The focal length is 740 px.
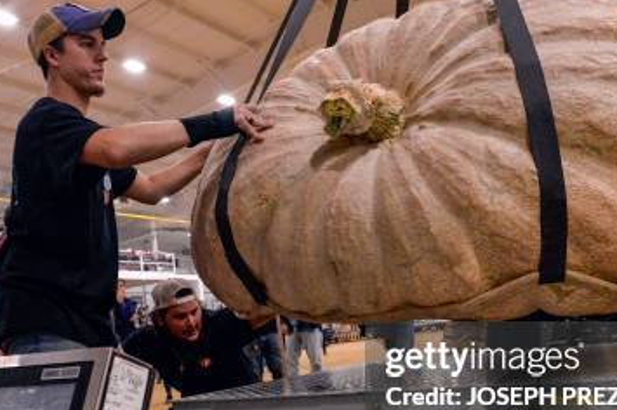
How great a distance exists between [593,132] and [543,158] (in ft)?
0.35

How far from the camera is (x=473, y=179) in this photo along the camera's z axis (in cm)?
135

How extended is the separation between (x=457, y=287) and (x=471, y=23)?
1.88 feet

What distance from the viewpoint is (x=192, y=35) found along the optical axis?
13.9 metres

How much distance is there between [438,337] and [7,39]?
1204 cm

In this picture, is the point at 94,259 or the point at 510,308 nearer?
the point at 510,308

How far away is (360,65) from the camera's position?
174 centimetres

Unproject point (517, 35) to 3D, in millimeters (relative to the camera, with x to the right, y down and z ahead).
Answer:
(386, -313, 1421)

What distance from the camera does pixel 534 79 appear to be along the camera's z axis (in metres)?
1.36

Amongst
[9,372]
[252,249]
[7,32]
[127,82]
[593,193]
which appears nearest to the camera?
[9,372]

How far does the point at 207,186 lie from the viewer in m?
1.78

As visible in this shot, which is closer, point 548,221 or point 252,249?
point 548,221

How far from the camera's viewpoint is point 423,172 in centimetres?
142

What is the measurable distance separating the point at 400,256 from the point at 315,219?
192mm

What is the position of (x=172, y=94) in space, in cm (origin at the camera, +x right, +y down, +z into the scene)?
(-294, -237, 1602)

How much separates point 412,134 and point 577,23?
37 cm

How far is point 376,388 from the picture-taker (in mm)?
1910

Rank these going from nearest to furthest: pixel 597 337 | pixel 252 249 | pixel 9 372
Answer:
pixel 9 372 < pixel 252 249 < pixel 597 337

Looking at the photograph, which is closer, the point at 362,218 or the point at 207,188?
the point at 362,218

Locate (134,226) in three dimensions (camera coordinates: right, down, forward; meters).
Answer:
(-6.04, 0.76, 25.38)

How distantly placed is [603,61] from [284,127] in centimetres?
66

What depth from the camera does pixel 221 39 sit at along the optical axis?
1437 centimetres

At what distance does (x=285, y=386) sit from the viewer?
2.20 m
